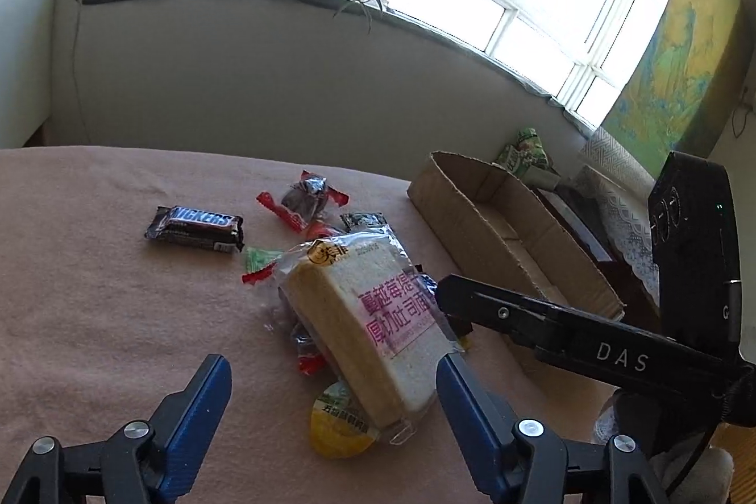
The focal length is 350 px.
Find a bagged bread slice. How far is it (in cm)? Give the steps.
Location: (365, 305)
Edges: (320, 240), (431, 399)
Span in the image = sqrt((431 - 320)^2 + (399 - 240)^2) = 194 px
Physical span: about 11.0 cm
Depth = focal length * physical span / span in the image = 350 * 11.0 / 194 = 19.8 cm
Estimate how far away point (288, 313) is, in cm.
24.3
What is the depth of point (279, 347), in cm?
22.2
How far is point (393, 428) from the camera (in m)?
0.172
